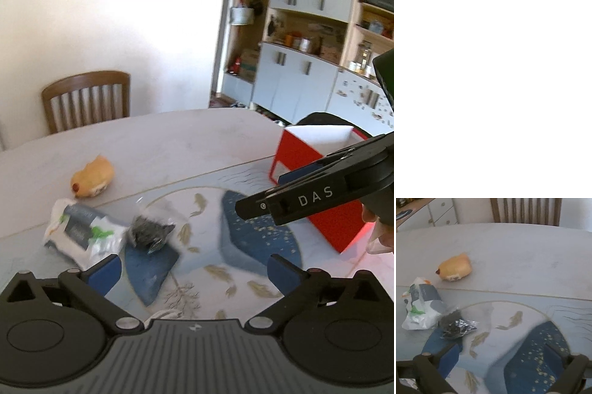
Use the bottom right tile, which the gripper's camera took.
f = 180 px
the yellow bun-shaped toy at 455,267-the painted mat at 529,332 closer to camera - The painted mat.
width across the yellow bun-shaped toy at 455,267 - 51 mm.
the sideboard at 419,211 distance from lens - 769 mm.
